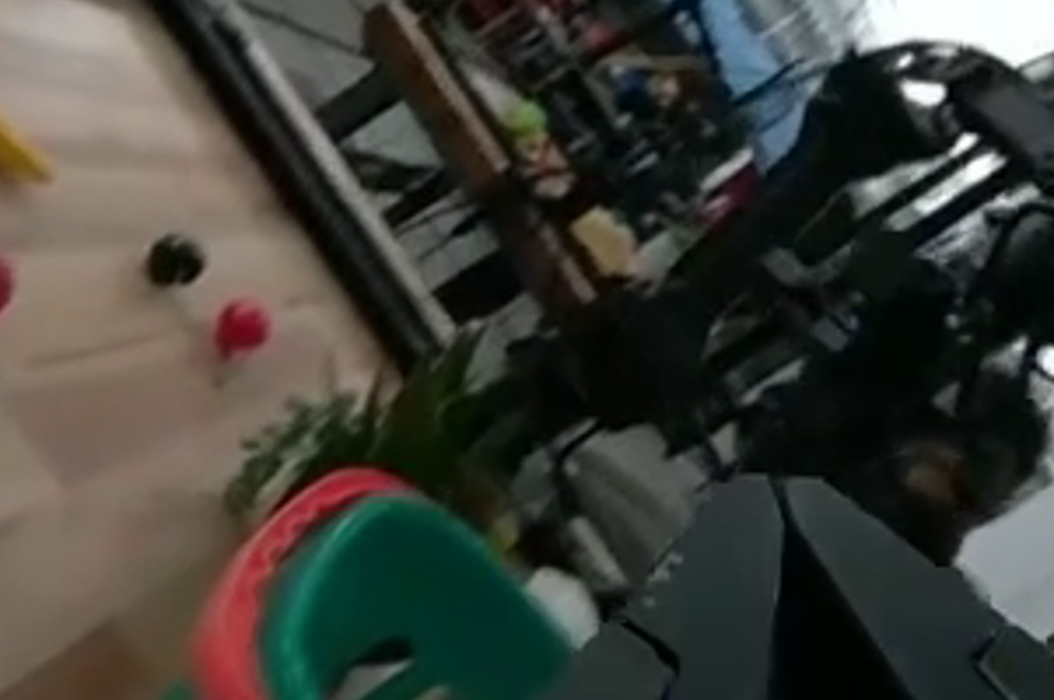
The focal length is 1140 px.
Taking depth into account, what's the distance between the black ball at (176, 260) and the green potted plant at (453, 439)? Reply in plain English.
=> The Euclidean distance from the black ball at (176, 260) to the green potted plant at (453, 439) measures 185 mm.
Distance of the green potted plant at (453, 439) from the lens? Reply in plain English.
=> Along the camera's viewing axis, the green potted plant at (453, 439) is 445 mm out.
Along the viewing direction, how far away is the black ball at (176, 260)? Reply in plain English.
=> The distance between the lens and the black ball at (176, 260) is 528 mm.
